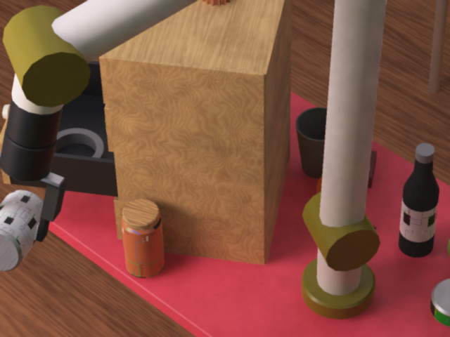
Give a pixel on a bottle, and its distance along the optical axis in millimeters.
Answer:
[419, 206], 2599 millimeters

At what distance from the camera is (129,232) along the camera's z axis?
2.588 m

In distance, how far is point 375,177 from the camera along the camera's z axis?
2826mm

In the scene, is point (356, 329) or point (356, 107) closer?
point (356, 107)

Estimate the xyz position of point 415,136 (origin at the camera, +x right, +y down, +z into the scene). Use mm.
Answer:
(455, -77, 3771)

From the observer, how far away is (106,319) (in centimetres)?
339.4

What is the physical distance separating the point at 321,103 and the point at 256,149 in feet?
4.551

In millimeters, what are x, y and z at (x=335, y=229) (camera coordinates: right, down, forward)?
(174, 95, 2473)

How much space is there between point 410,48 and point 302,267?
1.437 m

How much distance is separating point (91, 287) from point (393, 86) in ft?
3.136

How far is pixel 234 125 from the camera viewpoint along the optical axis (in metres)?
2.462

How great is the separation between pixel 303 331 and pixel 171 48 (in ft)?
1.720

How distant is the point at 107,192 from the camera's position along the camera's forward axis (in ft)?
8.676

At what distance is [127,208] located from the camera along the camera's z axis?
259.8 cm

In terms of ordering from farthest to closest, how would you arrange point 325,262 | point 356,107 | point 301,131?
1. point 301,131
2. point 325,262
3. point 356,107

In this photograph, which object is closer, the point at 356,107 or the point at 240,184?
the point at 356,107

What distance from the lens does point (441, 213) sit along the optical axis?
2.761m

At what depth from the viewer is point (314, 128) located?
282.7 cm
